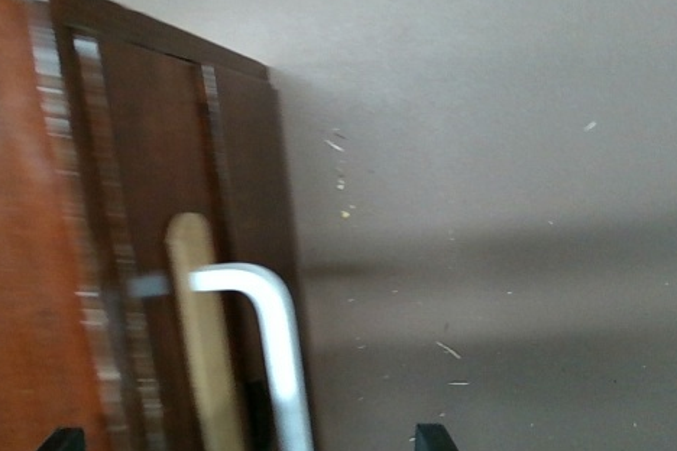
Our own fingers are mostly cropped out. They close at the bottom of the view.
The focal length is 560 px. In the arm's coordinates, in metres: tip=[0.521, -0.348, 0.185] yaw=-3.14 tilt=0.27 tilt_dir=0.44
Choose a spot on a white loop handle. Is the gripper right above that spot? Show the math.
White loop handle: pixel (290, 401)
Spot straight below the gripper: (282, 387)
Offset right in the image ≈ 0.002 m
Offset up in the image ≈ -0.005 m
Image right, in the arm's axes = (cos(yaw), sin(yaw)) = (cos(-3.14), sin(-3.14)) = (-1.000, -0.002)
Image up, in the arm's axes = (-sin(yaw), cos(yaw)) = (0.002, -1.000)
Move = offset right × image right + offset up × image up = 0.002 × (-1.000, -0.002) + (-0.005) × (0.002, -1.000) = (-0.002, 0.005) m
New position = tip + move = (0.521, -0.348) + (-0.002, 0.005) = (0.519, -0.343) m
Length of the move = √((-0.002)² + 0.005²) = 0.005 m
Lined up (within 0.02 m)? 0.005 < 0.02, so yes
